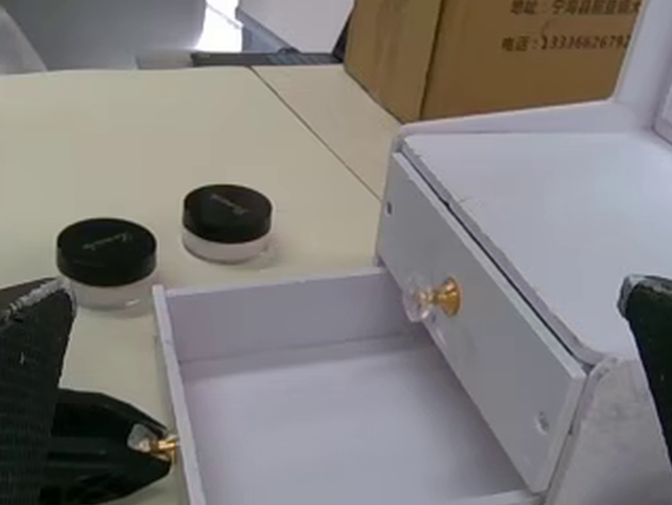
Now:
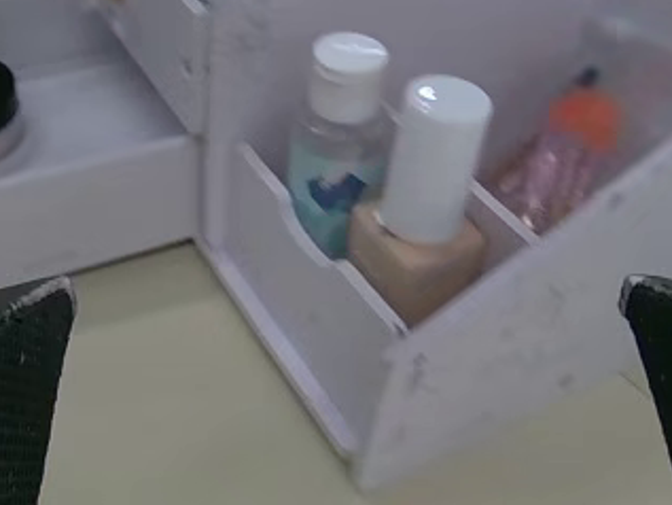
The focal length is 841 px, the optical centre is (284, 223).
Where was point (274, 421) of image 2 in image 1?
out of view
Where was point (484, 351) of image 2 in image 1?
out of view
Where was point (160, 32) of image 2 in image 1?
[507, 371]
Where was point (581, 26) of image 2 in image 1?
out of view
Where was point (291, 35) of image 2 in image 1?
hidden
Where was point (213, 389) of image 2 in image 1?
out of view
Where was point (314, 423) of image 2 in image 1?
out of view
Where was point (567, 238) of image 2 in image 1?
out of view
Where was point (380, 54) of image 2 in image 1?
out of view
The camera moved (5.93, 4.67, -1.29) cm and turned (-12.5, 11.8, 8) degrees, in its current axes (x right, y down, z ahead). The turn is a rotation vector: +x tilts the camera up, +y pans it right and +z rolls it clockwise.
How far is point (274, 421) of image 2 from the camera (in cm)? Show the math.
Match in image 1: out of view, so can't triangulate
Estimated depth ≈ 27.8 cm
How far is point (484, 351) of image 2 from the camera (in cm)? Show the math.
Match in image 1: out of view, so can't triangulate
Estimated depth ≈ 23.7 cm
